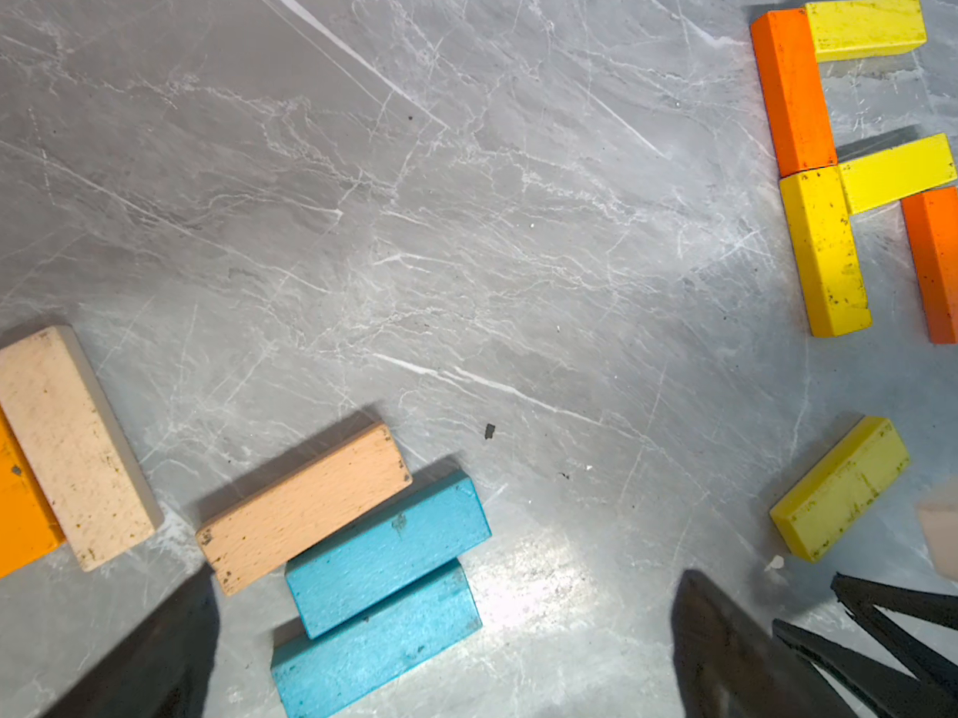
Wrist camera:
- real length of the orange wooden plank seen at (782, 32) (centimetres): 9
- the orange wooden plank seen at (782, 32) width, estimated (centimetres): 3
- closer to camera (the orange wooden plank seen at (782, 32) vs the orange block seen at (1, 516)): orange block
- the yellow block seen at (828, 500) z distance from camera (centimetres): 29
